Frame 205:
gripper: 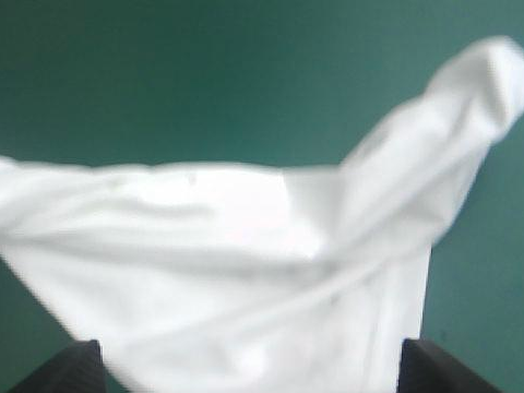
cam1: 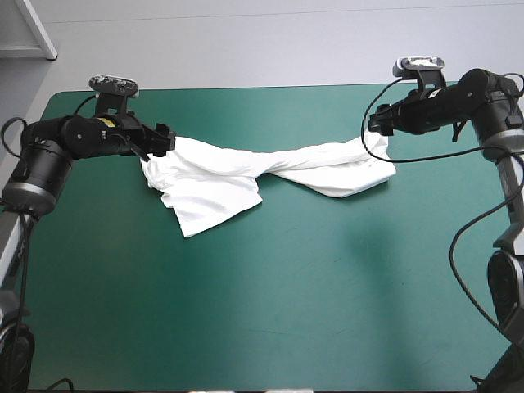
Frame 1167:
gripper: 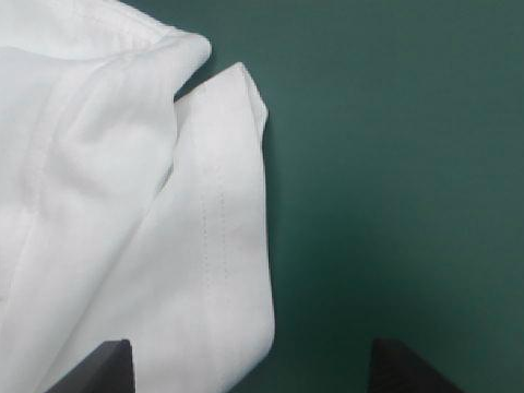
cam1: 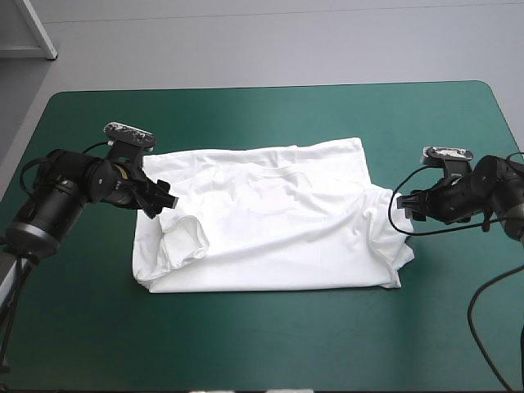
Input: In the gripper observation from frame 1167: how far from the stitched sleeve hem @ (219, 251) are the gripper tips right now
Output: I'd put it at 64 millimetres.
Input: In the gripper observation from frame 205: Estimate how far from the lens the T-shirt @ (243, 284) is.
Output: About 306 millimetres from the camera.
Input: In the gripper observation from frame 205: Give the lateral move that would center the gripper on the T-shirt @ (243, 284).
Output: 1 millimetre left, more or less.
